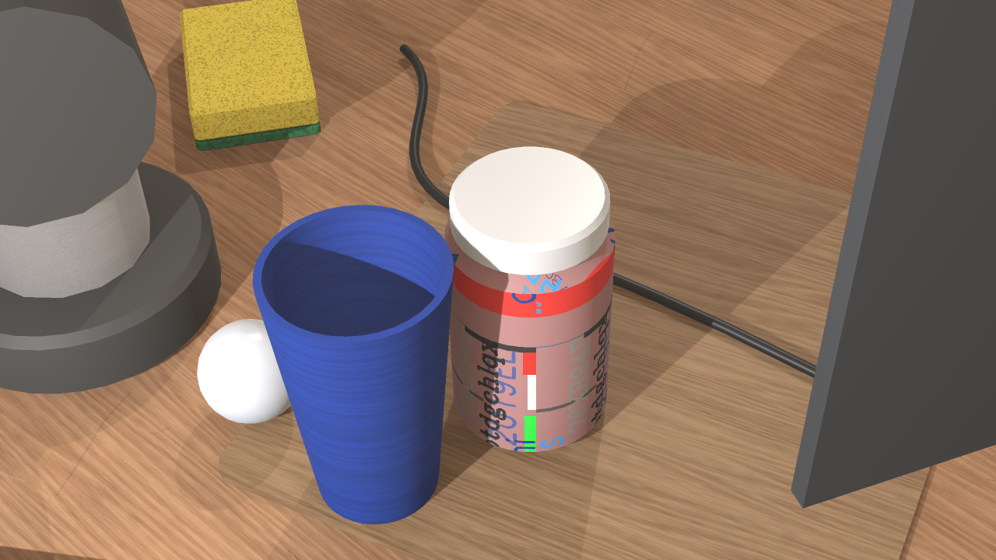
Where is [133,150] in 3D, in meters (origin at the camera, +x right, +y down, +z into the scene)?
(-0.140, -0.050, 0.534)

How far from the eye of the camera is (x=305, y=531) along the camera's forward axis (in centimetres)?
54.1

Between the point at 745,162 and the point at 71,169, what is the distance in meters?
0.334

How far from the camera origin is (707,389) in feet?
1.926

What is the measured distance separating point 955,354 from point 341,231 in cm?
21.6

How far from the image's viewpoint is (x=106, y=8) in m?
0.515

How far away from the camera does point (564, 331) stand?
0.512m

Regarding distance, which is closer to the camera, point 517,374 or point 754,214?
point 517,374

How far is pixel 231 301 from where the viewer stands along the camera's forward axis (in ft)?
2.081

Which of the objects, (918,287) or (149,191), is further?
(149,191)

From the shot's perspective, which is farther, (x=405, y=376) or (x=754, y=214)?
(x=754, y=214)

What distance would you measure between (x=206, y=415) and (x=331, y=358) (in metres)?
0.144

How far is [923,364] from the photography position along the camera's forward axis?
424mm

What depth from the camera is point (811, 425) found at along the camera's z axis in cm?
43.3

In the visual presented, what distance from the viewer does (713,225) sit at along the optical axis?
662 millimetres

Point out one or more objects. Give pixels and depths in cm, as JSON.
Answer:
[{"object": "sponge", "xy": [247, 74], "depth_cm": 71.9}, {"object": "cup", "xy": [367, 379], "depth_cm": 47.0}]

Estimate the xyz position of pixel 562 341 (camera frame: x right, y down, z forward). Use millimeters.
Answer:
(24, 23, 516)

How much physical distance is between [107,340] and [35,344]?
29 mm
